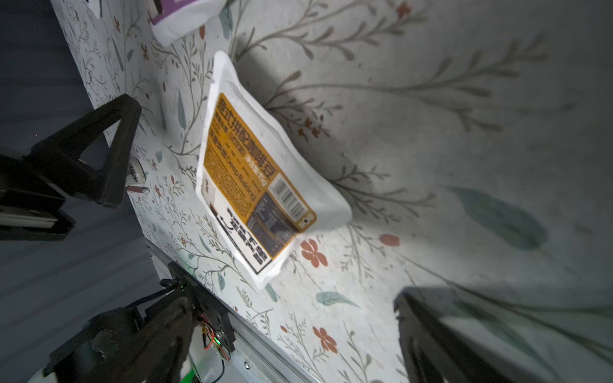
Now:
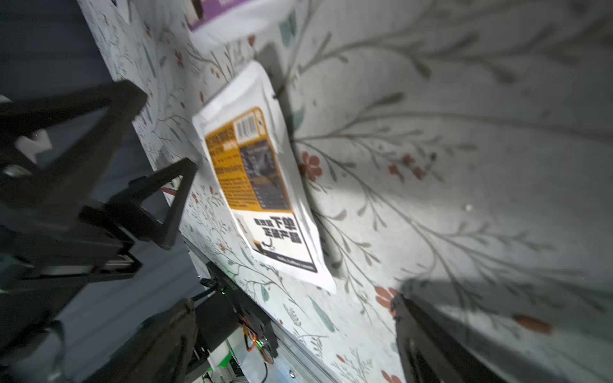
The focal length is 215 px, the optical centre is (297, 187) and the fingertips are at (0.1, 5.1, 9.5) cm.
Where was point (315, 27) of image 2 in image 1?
[245, 23]
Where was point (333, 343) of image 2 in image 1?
[277, 314]
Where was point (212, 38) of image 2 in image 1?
[171, 31]
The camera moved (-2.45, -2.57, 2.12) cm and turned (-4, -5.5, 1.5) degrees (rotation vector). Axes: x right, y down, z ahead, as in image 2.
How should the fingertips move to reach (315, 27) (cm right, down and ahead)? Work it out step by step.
Same point in image 1: (245, 23)
Lens distortion: small
With the camera's turn undone = (245, 23) rotated by (4, 5.5, -1.5) degrees = (259, 3)
Shift in x = 259 − 315 = -56 px
Pixels from centre = 259 − 297 = -38 px
Depth = (focal length × move right − pixels from centre × move ahead) / shift = (215 × (-2.45) − (-38) × 2.12) / (-56) = (-526.75 − (-80.56)) / (-56) = -446.19 / (-56) = 8.0 cm
Right of the camera ≈ 0.7 cm
Down from the camera ≈ -5.5 cm
Offset = (right, down, depth) − fingertips = (0.7, -5.5, 8.0) − (0.1, 5.1, 9.5) = (0.6, -10.6, -1.5) cm
Between the fingers? no
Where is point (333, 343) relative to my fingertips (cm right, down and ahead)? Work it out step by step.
Same point in image 1: (277, 314)
Lens distortion: small
With the camera's turn undone = (277, 314) rotated by (4, 5.5, -1.5) degrees = (301, 294)
Shift in y = 294 − 343 = -49 px
Pixels from centre = 294 − 187 = 107 px
Depth = (focal length × move down − pixels from centre × move ahead) / shift = (215 × (-2.57) − 107 × 2.12) / (-49) = (-552.55 − 226.84) / (-49) = -779.39 / (-49) = 15.9 cm
Right of the camera ≈ 2.7 cm
Down from the camera ≈ 10.7 cm
Offset = (right, down, depth) − fingertips = (2.7, 10.7, 15.9) − (0.1, 5.1, 9.5) = (2.6, 5.6, 6.4) cm
Between the fingers? no
